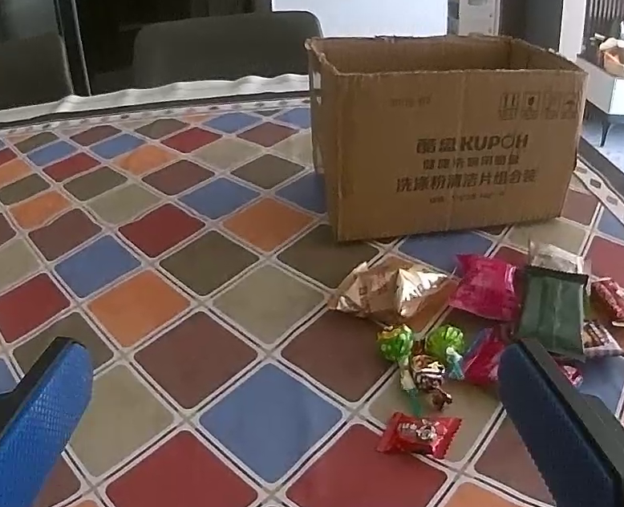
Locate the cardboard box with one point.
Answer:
[450, 138]

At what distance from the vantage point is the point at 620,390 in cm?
28.3

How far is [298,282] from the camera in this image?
39.8 cm

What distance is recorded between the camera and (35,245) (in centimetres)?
44.7

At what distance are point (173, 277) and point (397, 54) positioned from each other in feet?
1.021

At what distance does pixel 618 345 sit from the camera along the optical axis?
31.8 centimetres

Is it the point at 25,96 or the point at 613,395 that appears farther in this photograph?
the point at 25,96

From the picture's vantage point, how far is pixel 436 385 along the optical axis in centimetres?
29.3

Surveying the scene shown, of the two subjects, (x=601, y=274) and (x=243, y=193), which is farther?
(x=243, y=193)

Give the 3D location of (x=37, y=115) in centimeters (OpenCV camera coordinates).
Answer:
(-50.4, -24.4, 77.9)

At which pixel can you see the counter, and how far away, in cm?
(157, 298), 38.6 cm

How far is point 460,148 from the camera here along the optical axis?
38.5cm

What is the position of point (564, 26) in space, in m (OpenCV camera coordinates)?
(1.522, -1.306, 2.431)

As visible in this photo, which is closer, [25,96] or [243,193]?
[243,193]

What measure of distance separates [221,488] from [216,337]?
124mm

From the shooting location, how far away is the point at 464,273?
38.4cm

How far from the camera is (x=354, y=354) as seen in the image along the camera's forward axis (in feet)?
1.099

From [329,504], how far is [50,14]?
1.866 m

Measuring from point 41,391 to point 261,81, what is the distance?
819 millimetres
